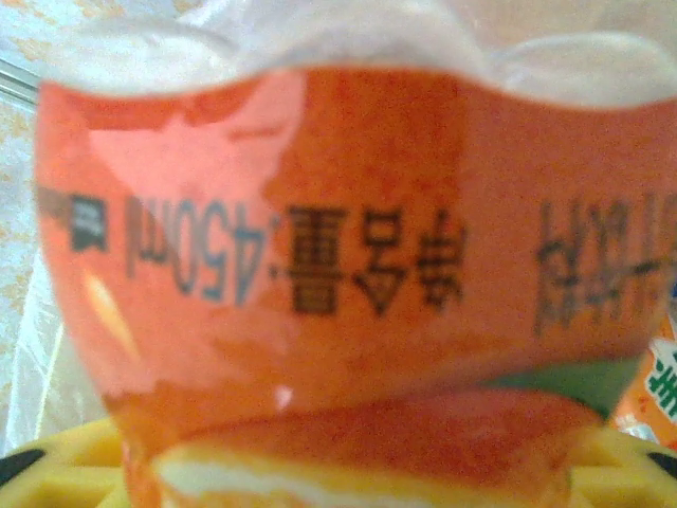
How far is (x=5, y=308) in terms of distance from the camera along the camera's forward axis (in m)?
0.52

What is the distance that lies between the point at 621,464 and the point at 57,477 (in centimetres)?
8.1

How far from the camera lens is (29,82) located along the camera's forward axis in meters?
0.53

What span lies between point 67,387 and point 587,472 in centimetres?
17.4

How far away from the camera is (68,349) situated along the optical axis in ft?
0.52

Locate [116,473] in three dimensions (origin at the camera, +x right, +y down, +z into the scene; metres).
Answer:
(-0.032, 0.032, 0.059)

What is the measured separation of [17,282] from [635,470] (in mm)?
660

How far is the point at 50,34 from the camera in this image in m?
0.45

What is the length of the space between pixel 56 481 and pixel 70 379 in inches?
4.81

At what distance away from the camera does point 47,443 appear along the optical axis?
0.212ft

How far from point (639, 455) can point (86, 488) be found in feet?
0.27

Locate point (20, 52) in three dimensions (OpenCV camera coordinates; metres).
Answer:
(-0.383, -0.235, 0.488)

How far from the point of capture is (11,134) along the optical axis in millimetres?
529

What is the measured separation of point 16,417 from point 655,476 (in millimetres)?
186

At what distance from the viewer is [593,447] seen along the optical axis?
0.07 metres

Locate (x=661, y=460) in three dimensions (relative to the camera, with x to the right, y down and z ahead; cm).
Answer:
(4.8, 3.2, 6.2)

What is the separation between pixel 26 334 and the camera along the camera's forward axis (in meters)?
0.15

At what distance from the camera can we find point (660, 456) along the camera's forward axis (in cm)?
6.3
